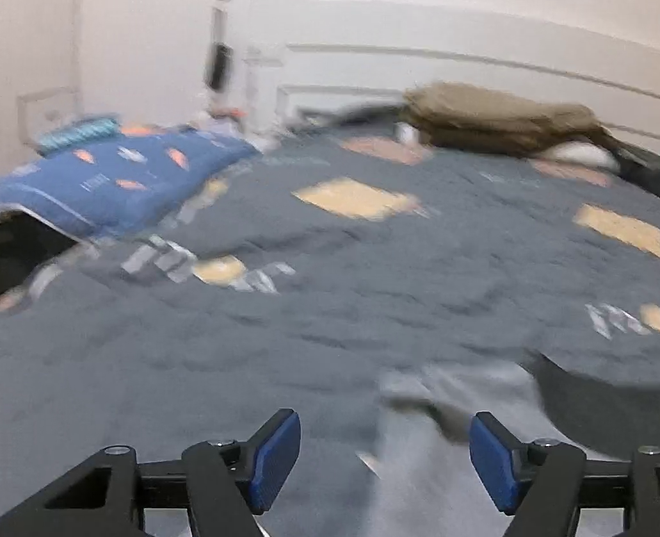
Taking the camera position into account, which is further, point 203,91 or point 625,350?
point 203,91

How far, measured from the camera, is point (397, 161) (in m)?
1.23

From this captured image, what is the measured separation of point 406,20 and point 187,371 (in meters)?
1.64

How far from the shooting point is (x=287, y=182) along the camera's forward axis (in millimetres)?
999

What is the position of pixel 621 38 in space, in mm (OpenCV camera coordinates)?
(1107, -938, 1467)

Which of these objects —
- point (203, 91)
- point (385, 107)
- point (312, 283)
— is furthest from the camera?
point (203, 91)

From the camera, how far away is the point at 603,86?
1526 mm

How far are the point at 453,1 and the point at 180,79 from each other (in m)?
1.19

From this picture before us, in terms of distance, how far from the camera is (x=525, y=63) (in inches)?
61.86

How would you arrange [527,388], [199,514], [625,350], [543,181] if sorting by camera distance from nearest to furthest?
1. [199,514]
2. [527,388]
3. [625,350]
4. [543,181]

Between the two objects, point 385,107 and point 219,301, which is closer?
point 219,301

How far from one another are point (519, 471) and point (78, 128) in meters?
1.15

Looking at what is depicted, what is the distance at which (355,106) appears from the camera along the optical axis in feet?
5.46

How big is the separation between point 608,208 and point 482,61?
90.9 centimetres

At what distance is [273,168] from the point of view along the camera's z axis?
3.671 feet

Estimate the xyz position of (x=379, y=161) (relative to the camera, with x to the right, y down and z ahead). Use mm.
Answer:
(125, -279, 1226)

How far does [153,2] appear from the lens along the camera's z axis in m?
1.83

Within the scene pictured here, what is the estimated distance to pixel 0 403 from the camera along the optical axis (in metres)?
0.34

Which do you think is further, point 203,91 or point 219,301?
point 203,91

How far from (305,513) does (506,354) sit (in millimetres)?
258

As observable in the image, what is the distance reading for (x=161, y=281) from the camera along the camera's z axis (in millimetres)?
551

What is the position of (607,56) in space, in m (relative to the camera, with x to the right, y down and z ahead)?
(1.033, -0.841, 1.485)

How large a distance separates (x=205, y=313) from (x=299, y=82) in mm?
1514
